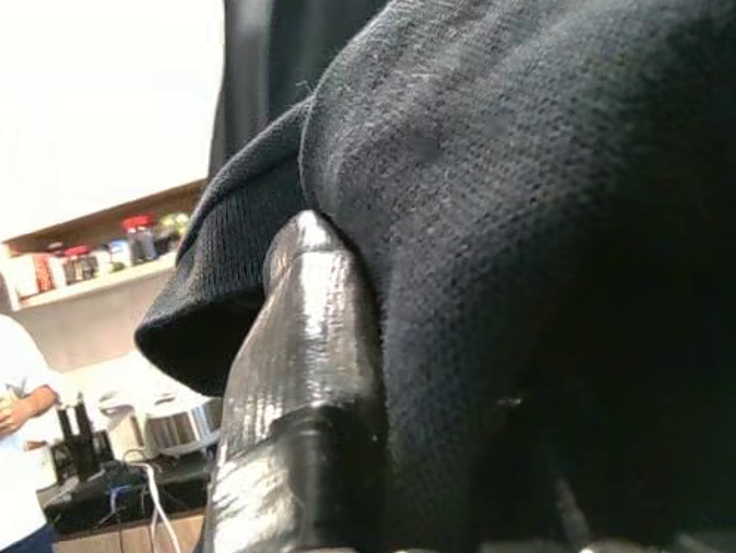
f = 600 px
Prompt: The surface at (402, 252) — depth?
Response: Approximately 61 millimeters

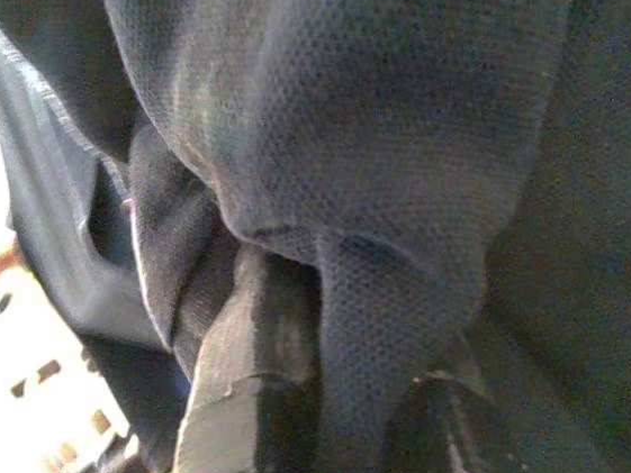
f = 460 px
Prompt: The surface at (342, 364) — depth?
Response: Approximately 56 millimeters

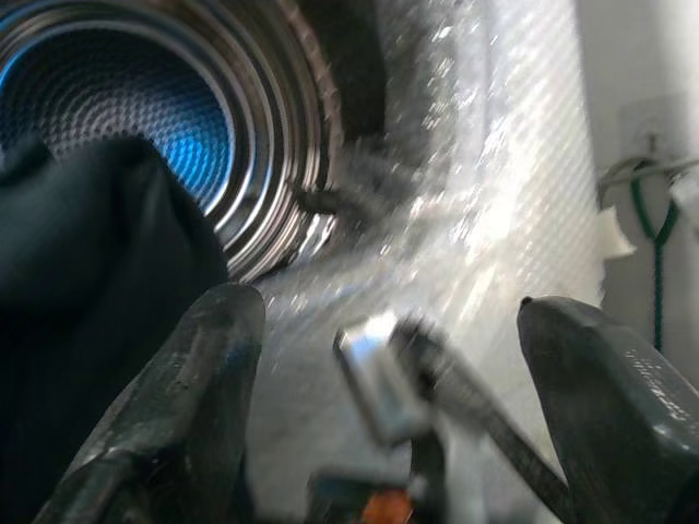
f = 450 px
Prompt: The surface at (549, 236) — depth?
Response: Approximately 290 millimeters

